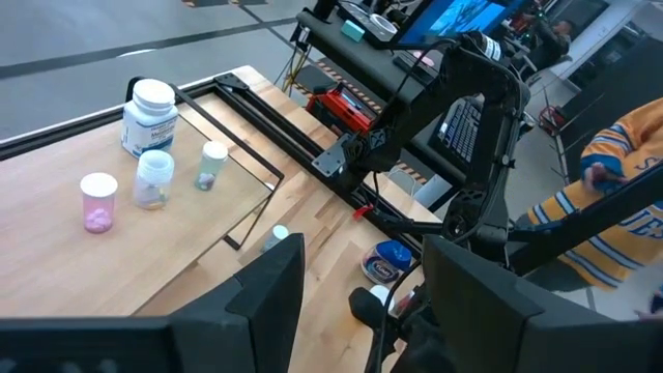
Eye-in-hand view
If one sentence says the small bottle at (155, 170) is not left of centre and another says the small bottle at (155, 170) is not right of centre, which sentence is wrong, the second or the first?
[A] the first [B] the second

A

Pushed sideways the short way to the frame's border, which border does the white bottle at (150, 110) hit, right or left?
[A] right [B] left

B

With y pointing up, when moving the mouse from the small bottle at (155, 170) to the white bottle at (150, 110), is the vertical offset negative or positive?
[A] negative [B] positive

B

